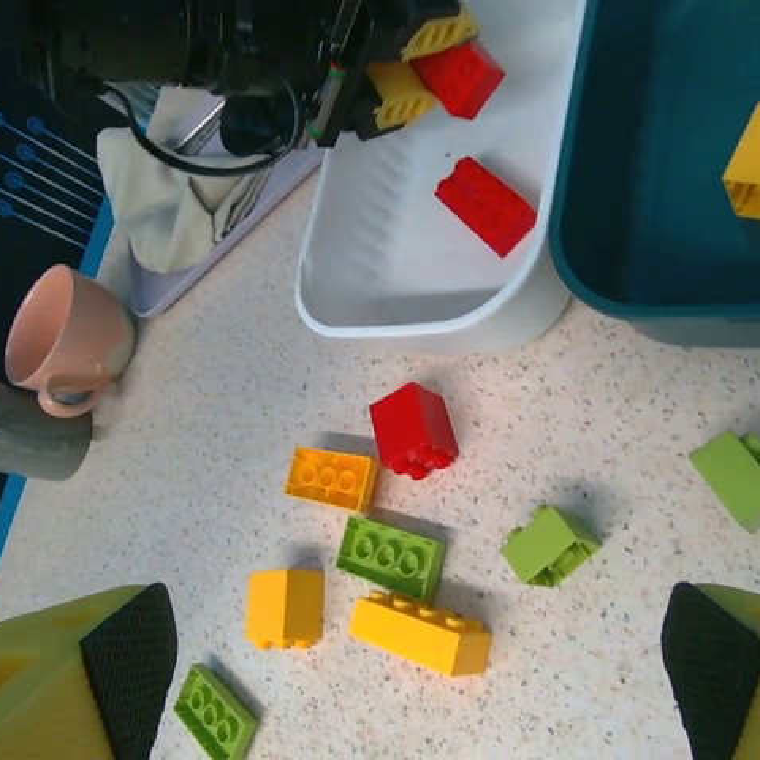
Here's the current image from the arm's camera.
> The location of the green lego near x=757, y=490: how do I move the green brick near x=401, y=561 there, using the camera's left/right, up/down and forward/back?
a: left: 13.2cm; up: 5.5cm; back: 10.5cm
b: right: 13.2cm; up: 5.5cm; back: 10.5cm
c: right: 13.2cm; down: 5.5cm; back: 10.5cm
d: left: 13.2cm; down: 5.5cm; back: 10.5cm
b
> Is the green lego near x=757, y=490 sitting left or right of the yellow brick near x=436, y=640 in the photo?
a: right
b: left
a
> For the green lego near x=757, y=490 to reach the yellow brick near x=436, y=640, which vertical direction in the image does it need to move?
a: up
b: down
b
